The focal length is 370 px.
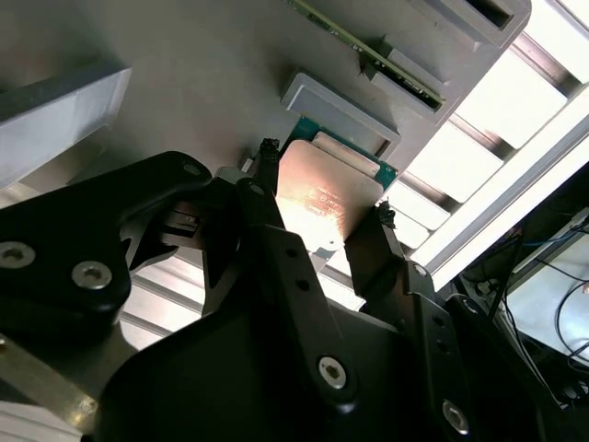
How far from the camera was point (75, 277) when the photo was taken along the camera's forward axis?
64 millimetres

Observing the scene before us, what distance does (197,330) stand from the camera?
2.72 inches

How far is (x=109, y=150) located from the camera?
0.193m

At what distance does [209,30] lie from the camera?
160 mm

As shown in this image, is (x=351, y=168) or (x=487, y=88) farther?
(x=487, y=88)

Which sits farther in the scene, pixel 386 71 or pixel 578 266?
pixel 578 266

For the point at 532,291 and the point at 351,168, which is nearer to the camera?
the point at 351,168

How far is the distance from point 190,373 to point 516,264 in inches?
46.06

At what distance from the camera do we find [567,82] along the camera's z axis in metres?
0.175

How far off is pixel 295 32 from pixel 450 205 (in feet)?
0.426

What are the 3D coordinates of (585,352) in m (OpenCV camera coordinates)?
(1.084, 0.492, 1.337)

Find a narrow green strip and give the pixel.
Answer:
(363,41)

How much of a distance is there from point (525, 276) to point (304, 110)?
1.249 m

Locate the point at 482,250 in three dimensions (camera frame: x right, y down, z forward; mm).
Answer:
(119, 20, 228)

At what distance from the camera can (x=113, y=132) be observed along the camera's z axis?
0.614 feet

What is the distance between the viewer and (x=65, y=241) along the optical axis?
6.9 cm

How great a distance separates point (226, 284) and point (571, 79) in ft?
0.622

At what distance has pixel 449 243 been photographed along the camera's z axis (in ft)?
0.744
